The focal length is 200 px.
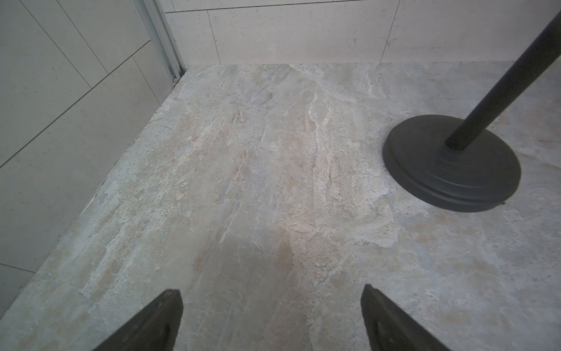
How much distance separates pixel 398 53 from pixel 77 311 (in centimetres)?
51.0

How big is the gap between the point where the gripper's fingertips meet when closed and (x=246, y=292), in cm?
6.6

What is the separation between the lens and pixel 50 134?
23.2 cm

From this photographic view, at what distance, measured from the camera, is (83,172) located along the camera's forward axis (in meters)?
0.263

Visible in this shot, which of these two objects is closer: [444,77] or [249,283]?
[249,283]

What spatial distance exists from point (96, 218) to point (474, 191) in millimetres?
357

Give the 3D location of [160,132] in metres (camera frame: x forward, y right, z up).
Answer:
(0.274, -0.157, 0.068)

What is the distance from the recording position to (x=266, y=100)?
29.2 centimetres

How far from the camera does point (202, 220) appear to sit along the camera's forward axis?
0.190 meters

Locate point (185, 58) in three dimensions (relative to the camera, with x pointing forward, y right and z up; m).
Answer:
(0.403, -0.179, 0.243)

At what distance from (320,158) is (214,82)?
0.241m

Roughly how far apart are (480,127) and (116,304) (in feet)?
1.082

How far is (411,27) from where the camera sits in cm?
31.3

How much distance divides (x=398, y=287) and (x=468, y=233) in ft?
0.256

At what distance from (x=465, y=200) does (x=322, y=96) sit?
20.1cm

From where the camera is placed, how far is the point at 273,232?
0.576 feet

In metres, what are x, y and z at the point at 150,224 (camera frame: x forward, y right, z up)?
(0.193, -0.121, -0.037)

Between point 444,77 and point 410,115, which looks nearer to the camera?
point 410,115

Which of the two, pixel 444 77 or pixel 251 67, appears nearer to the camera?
pixel 444 77

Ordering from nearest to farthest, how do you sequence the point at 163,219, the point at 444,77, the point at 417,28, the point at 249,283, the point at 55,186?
the point at 249,283 → the point at 163,219 → the point at 55,186 → the point at 444,77 → the point at 417,28

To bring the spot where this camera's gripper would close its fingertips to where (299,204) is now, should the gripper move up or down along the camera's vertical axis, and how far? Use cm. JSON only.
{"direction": "up", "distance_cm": 3.2}

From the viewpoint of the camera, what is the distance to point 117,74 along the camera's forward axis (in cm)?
30.1

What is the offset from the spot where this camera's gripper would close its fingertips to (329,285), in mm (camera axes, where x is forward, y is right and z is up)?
(53, 43, -21)

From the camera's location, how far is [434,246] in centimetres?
15.8

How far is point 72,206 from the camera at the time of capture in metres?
0.251

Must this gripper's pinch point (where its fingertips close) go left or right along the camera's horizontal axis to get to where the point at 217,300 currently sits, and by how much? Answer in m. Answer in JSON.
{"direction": "left", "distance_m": 0.042}

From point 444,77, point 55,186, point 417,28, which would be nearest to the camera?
point 55,186
